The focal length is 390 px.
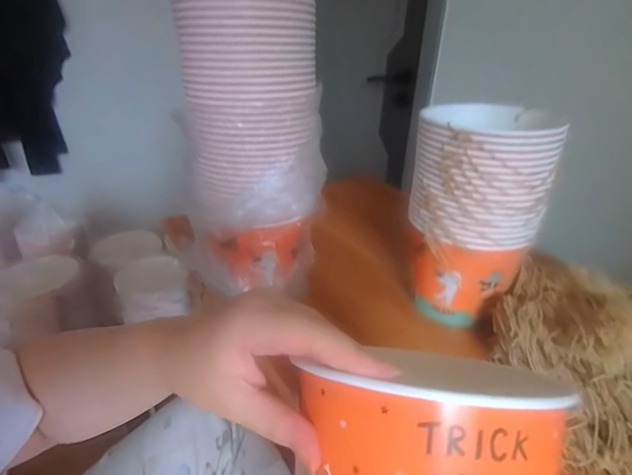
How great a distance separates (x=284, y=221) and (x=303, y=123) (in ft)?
0.408

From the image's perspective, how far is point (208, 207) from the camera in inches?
19.34

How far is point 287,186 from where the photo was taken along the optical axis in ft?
1.576

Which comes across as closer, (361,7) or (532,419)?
(532,419)

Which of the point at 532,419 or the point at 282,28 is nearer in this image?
the point at 532,419

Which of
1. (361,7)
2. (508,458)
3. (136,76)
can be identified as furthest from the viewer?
(136,76)

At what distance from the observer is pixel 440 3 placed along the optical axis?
102.4 cm

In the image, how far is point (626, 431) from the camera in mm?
360

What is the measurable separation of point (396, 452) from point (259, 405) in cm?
7.3

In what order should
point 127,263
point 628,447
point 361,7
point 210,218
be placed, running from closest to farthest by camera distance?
point 628,447 → point 210,218 → point 127,263 → point 361,7

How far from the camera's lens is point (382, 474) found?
0.575ft

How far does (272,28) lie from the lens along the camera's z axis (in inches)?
16.15

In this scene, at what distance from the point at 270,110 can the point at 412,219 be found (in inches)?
8.92

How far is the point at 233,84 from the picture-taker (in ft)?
1.393

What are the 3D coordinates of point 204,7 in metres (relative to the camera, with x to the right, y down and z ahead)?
(-0.114, -0.234, 0.396)

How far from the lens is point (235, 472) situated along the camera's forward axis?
1.625 ft

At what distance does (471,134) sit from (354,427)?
13.24 inches

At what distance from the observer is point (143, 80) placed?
1704 millimetres

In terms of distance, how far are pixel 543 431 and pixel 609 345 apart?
284mm

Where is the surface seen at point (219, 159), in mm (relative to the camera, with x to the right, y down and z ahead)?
(-115, -92, 459)

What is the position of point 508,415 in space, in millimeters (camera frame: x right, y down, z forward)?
(84, 78, 170)

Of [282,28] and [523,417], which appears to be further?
[282,28]

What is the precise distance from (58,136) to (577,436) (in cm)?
192.3
